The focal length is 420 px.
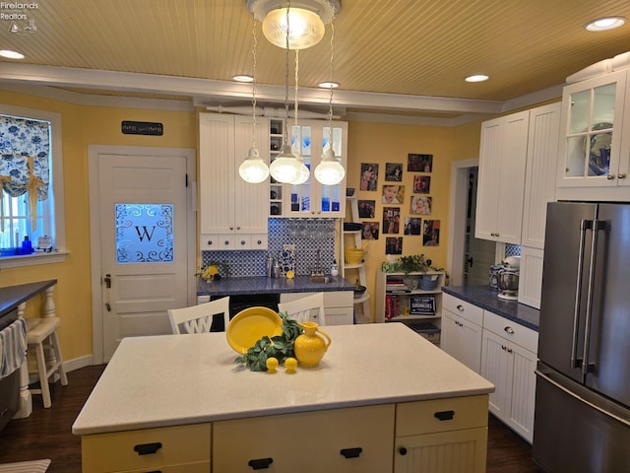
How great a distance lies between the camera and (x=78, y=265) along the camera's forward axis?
13.4ft

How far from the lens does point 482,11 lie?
2072 mm

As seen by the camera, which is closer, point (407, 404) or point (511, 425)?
point (407, 404)

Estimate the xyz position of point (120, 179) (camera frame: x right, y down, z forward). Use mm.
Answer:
(-1920, -559, 4148)

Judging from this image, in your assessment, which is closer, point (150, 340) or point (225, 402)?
point (225, 402)

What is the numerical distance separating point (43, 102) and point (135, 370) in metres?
2.94

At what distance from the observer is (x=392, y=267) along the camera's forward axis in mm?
4617

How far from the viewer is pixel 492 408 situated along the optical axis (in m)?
3.23

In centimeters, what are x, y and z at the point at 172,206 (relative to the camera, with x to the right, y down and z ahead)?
(-145, -31, 429)

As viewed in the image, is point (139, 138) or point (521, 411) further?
point (139, 138)

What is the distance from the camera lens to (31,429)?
310 centimetres

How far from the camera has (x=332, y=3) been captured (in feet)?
6.45

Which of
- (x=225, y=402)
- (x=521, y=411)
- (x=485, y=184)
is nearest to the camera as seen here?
(x=225, y=402)

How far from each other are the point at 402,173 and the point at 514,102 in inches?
52.8

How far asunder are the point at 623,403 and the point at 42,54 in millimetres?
3996

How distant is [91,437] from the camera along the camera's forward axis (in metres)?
1.56

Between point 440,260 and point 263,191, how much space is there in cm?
229

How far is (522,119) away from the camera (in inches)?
126

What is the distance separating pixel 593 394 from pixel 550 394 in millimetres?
333

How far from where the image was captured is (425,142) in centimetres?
482

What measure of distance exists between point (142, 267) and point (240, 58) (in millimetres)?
2419

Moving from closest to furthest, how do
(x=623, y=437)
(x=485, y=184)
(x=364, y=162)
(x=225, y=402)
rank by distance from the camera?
(x=225, y=402) → (x=623, y=437) → (x=485, y=184) → (x=364, y=162)

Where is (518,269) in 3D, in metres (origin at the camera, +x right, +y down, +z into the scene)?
(1.65, 0.27, 3.41)
